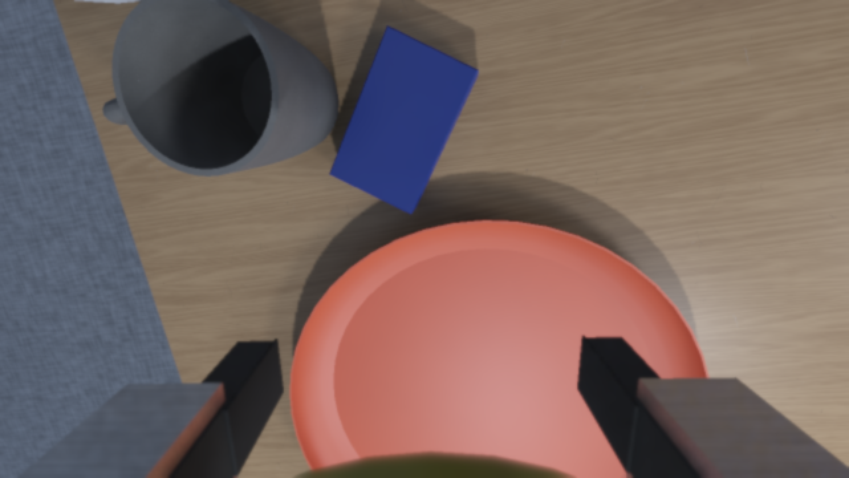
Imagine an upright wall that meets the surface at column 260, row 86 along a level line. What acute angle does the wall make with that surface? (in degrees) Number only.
90
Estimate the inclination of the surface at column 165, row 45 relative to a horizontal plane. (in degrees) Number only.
89
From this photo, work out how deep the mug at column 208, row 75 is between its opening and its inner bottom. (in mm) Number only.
83
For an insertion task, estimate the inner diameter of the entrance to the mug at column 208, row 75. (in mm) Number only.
65
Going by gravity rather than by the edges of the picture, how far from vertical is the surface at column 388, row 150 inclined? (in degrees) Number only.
90
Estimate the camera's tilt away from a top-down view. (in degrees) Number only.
17
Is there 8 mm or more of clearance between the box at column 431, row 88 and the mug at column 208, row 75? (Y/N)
Y.
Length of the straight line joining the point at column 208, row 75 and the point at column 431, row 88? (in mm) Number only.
118
